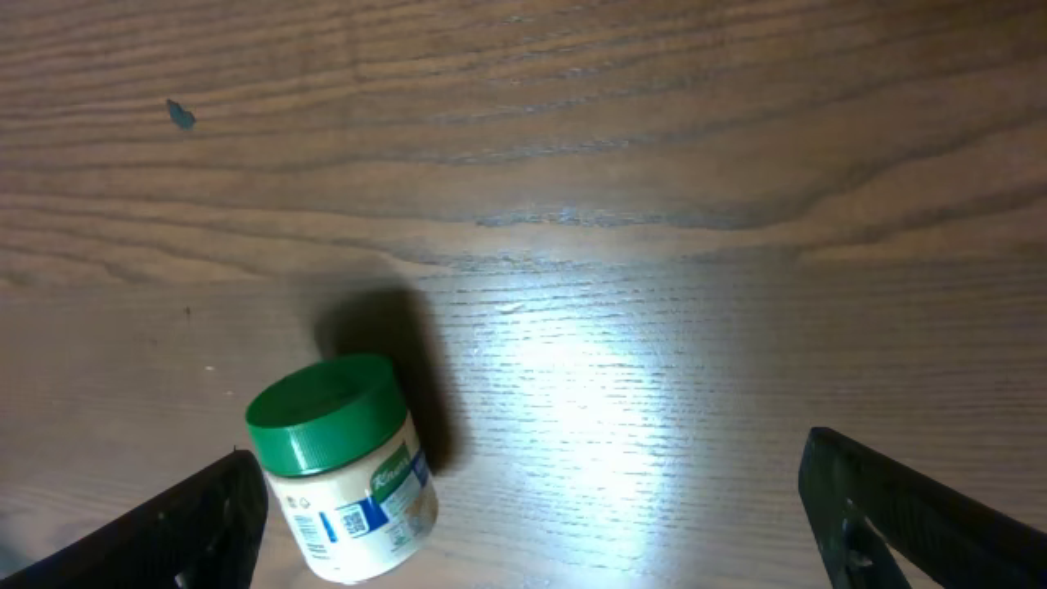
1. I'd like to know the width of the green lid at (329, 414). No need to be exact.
2 inches.
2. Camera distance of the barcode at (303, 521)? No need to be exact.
9 inches.
